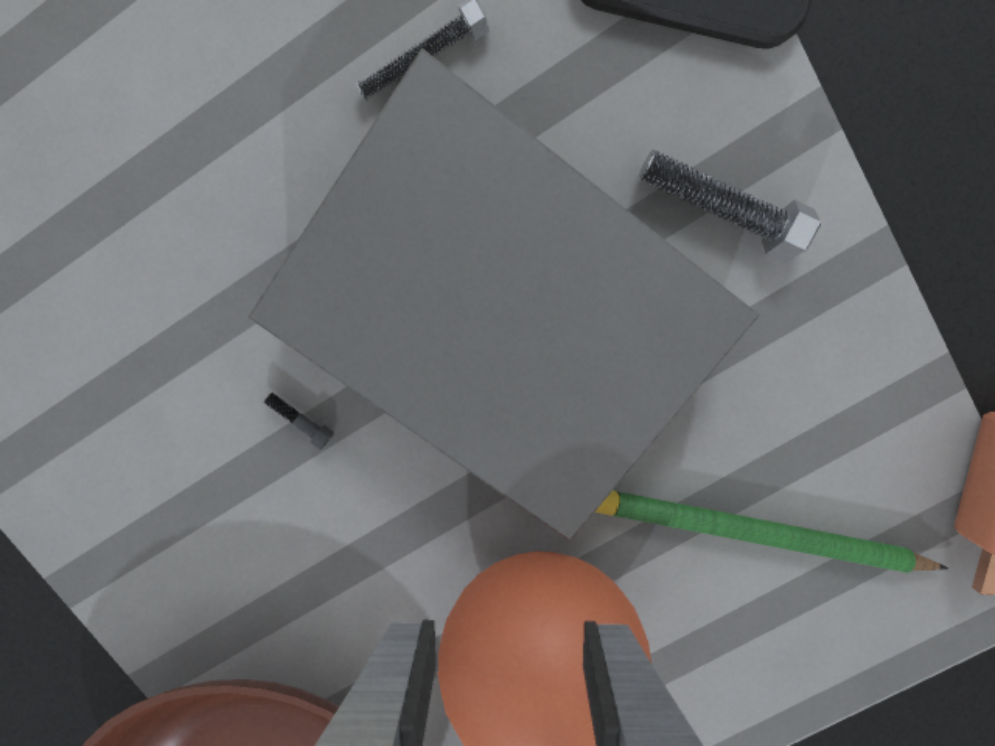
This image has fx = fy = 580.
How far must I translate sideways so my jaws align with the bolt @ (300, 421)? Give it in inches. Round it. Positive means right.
-3
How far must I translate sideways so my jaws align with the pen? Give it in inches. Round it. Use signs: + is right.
4
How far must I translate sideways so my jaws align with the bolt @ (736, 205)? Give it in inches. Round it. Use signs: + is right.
3
